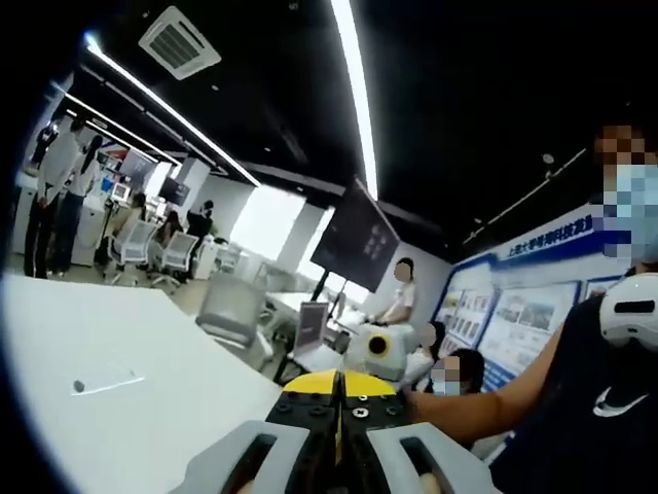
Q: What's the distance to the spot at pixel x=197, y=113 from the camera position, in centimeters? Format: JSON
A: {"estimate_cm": 257.0}
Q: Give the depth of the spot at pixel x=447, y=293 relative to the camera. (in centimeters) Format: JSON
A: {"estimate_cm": 381.2}
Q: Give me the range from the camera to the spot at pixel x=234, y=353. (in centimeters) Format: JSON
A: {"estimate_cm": 138.6}
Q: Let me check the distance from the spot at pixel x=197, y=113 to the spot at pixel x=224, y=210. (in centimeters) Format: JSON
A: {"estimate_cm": 304.9}
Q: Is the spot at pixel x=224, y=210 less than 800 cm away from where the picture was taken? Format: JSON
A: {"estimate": true}
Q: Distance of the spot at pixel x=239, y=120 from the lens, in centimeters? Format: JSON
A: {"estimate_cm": 272.8}
